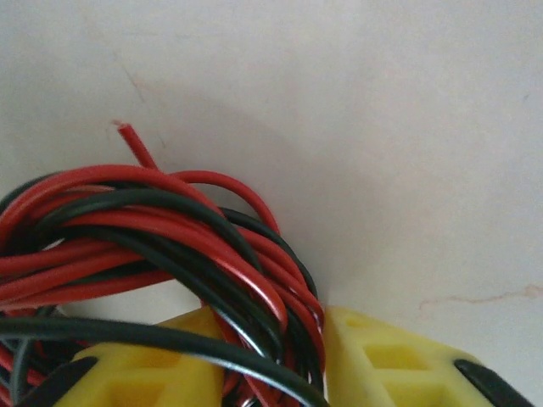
The distance from the camera to pixel column 347, row 281 is 96 millimetres.
The range from the camera to pixel column 464, row 287 is 93 millimetres.
Pixel column 227, row 319 and pixel column 186, row 298 differ in depth, and the closer of them is pixel column 227, row 319.
The segment joining pixel column 347, row 281 and pixel column 227, row 319 has a length of 38 millimetres.
